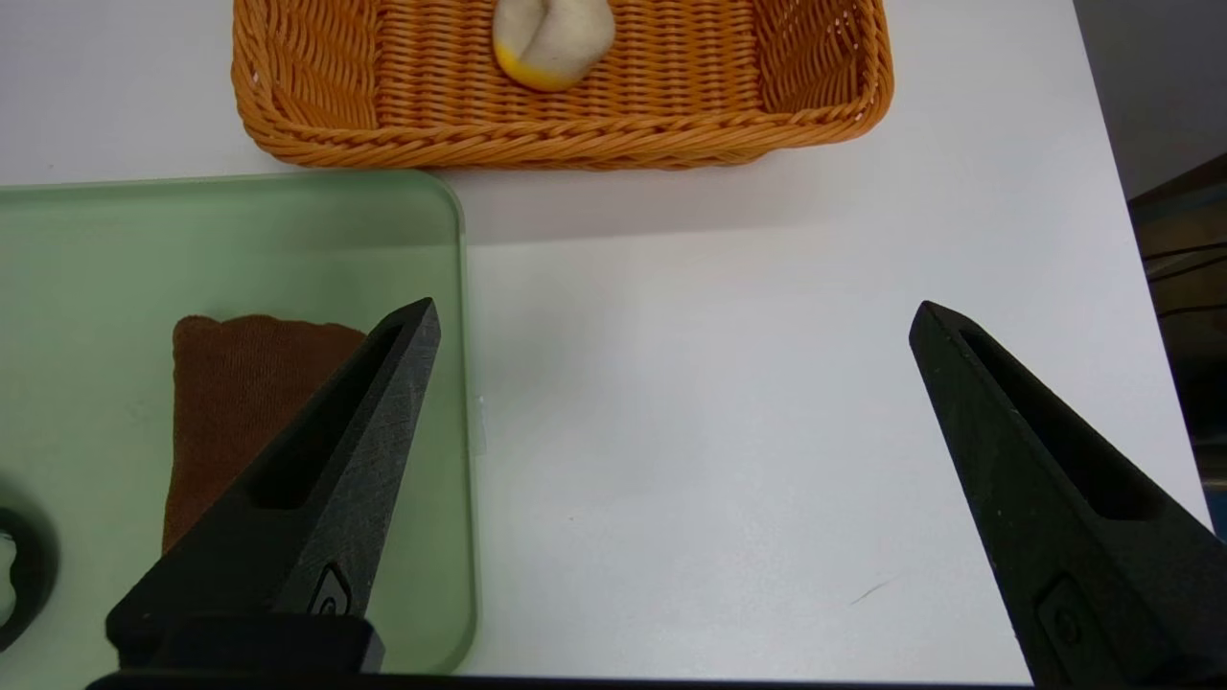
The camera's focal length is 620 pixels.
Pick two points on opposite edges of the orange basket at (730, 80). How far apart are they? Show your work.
True size: about 29.2 cm
Opposite edges: (233, 84), (892, 84)
Size in pixels = 892 - 233 = 659 px
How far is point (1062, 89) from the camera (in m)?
0.404
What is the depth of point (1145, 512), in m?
0.073
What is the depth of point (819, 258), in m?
0.365
